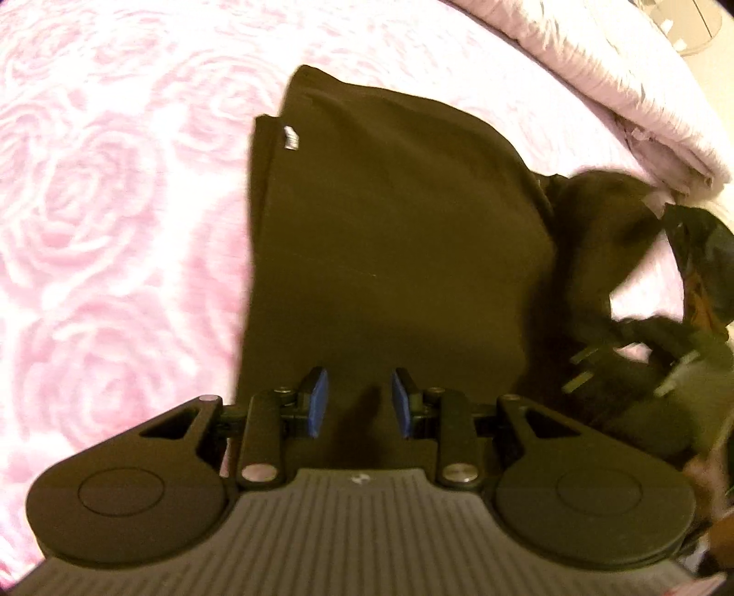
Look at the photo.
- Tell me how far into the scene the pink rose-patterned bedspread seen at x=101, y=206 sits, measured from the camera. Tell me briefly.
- Roughly 15.4 cm.
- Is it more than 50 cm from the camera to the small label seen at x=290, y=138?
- no
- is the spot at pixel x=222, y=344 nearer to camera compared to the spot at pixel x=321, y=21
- yes
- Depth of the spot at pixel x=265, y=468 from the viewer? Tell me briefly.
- It's 6.3 cm away.
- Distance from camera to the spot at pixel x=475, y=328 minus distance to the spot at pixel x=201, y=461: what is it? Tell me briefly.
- Around 15.6 cm, I think.
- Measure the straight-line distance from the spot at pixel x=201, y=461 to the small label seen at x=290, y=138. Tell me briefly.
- Close to 20.5 cm.
